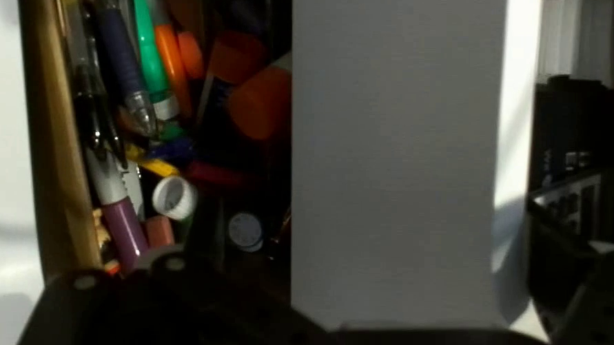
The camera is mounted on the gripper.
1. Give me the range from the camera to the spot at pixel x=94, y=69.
19.7 centimeters.
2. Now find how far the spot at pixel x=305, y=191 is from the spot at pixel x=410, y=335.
9.0 centimeters.
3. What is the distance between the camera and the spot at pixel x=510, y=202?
14.3 centimeters.
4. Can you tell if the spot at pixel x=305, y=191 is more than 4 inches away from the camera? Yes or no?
Yes.
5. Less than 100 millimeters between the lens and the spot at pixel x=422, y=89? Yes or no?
No.
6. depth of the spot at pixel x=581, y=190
24.9 centimeters.
